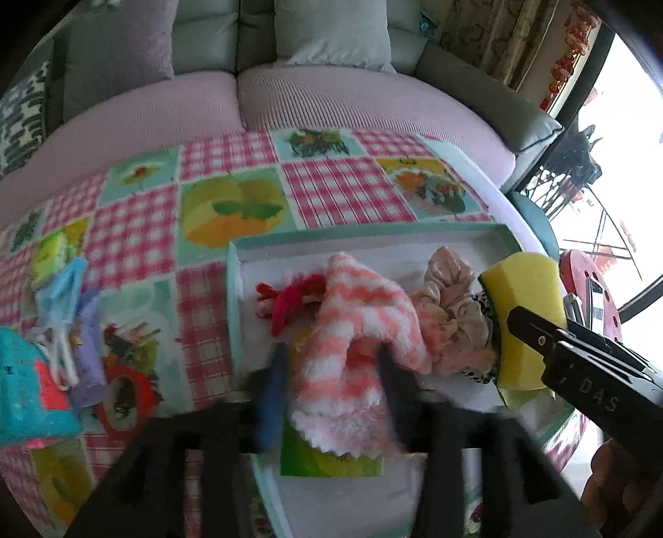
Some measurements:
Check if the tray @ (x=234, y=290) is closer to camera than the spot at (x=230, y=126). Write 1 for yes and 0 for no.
1
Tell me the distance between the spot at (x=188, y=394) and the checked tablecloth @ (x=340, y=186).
25.1 cm.
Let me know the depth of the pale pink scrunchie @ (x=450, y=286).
18.5 cm.
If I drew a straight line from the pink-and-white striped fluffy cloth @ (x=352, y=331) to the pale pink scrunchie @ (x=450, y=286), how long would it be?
11.4 cm.
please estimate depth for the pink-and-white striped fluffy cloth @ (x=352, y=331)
11.1 cm.
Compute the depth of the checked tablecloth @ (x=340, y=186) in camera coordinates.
27.1 cm.
